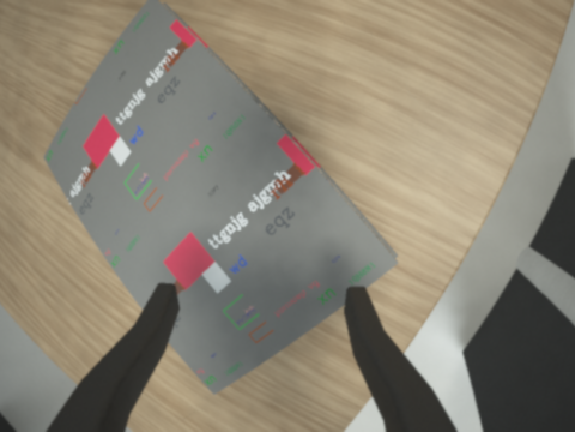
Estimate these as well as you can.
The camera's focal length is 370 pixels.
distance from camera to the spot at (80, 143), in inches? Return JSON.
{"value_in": 9.6}
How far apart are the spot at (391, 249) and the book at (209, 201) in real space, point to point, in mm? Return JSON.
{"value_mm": 111}
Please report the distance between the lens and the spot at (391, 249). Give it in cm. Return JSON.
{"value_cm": 20.5}
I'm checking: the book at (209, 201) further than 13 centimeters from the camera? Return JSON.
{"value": true}
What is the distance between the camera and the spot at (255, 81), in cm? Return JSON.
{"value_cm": 21.5}
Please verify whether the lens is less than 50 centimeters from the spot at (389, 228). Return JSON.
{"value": true}
